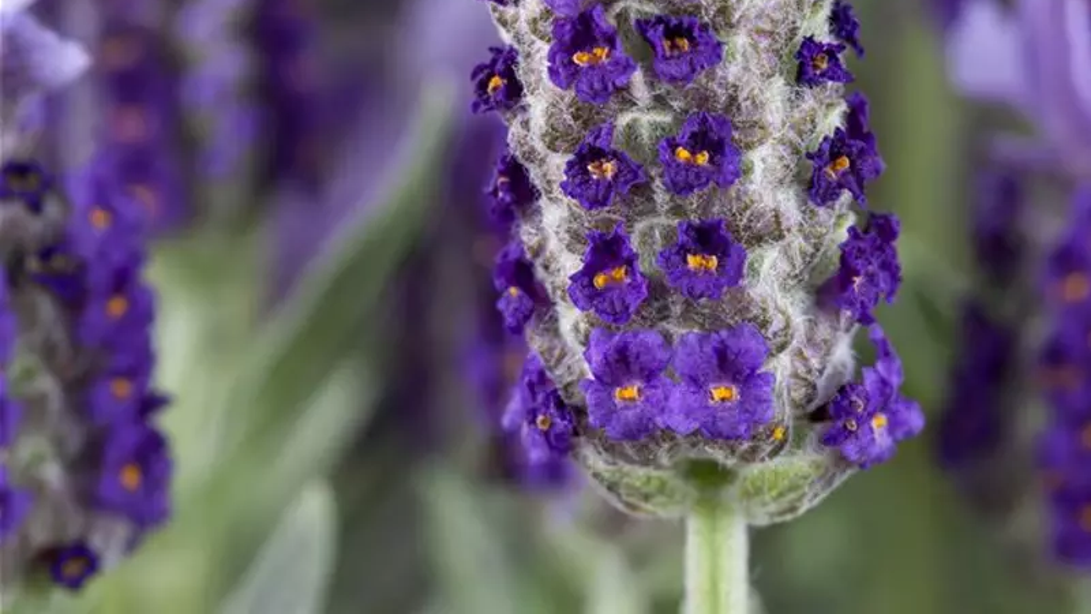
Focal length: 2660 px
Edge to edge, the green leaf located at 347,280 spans 5 millimeters.
